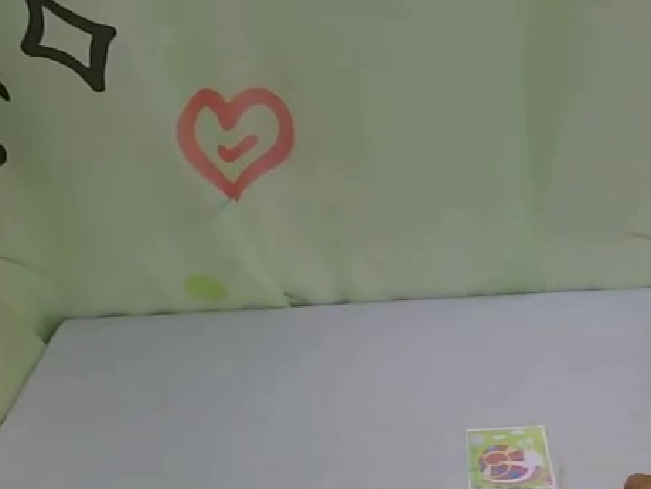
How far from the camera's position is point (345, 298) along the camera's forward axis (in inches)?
29.74

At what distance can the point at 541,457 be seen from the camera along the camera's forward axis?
54.4 cm

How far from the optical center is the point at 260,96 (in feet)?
2.083

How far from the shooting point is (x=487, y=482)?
53.2cm

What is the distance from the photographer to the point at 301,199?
676 millimetres

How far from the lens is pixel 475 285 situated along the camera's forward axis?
72.1cm

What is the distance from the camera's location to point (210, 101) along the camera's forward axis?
63.1cm

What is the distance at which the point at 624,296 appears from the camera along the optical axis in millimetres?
689

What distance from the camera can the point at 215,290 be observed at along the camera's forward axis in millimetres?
753
